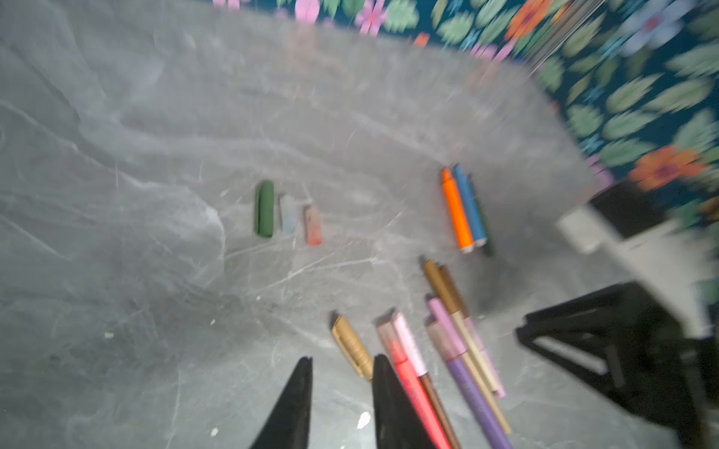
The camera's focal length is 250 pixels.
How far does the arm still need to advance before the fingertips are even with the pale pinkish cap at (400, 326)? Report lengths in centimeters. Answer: 12.0
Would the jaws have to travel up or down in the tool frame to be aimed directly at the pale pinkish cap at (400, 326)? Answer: down
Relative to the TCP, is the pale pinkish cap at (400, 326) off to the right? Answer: Yes
